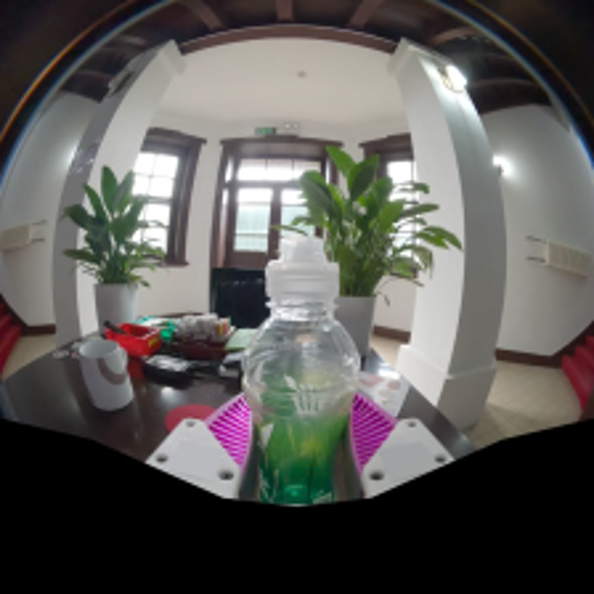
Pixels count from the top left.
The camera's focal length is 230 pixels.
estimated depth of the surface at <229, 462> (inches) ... 2.5
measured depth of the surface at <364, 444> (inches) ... 3.0
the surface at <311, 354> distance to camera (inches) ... 3.4
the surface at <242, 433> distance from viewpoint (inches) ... 3.4
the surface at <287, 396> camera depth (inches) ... 3.3
